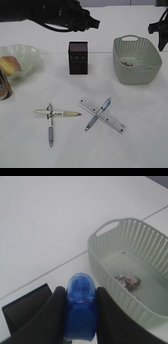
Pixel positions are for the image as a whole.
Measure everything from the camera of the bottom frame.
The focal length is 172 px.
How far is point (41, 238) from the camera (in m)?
0.483
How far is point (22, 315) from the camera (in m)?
0.281
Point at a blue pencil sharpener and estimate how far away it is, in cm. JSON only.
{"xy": [80, 313], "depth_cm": 9.3}
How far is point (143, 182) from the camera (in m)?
0.667
